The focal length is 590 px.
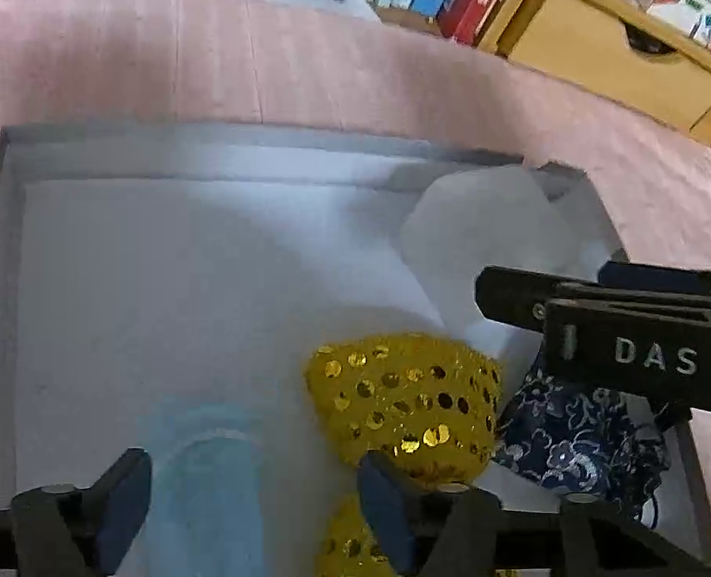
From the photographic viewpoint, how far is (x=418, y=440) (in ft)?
0.617

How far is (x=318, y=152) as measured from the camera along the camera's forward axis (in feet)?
0.843

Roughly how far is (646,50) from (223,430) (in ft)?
1.464

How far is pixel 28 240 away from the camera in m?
0.204

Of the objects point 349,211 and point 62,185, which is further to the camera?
point 349,211

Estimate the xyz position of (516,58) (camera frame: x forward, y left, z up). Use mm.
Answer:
(412, -126, 172)

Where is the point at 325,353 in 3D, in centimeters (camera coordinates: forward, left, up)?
(20.7, 1.1, -2.3)

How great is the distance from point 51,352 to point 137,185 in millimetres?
83

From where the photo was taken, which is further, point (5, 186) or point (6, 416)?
point (5, 186)

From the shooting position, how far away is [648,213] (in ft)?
1.282

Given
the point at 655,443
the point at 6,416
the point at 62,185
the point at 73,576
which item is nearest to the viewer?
the point at 73,576

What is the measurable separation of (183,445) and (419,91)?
0.260 m

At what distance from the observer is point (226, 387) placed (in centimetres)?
20.8

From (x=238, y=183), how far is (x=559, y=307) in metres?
0.154

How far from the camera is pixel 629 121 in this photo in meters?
0.453

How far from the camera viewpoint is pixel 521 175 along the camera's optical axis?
0.861ft

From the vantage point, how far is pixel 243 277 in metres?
0.233

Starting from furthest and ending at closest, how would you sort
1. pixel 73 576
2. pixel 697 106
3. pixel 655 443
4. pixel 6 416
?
pixel 697 106 > pixel 655 443 > pixel 6 416 > pixel 73 576

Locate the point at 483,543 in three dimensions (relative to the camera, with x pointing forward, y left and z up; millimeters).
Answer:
(81, -20, -37)

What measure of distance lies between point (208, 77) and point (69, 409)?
0.633ft

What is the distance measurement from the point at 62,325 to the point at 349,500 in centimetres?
12.0

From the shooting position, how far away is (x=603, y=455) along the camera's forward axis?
220 mm

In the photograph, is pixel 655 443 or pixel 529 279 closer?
pixel 529 279
